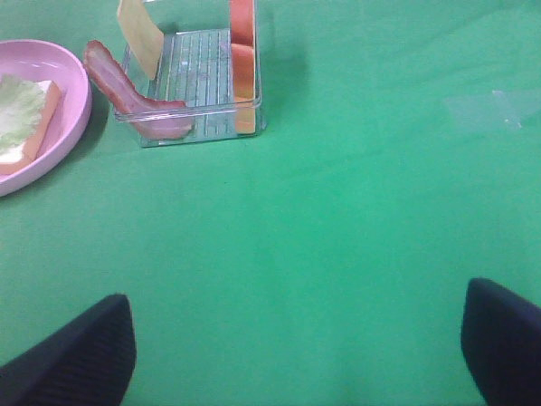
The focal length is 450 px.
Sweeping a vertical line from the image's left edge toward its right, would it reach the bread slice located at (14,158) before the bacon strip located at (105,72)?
Yes
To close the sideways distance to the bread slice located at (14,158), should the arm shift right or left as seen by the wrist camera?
Left
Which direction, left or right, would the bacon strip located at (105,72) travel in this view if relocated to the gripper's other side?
Right
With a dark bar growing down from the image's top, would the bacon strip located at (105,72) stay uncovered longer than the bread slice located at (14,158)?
No
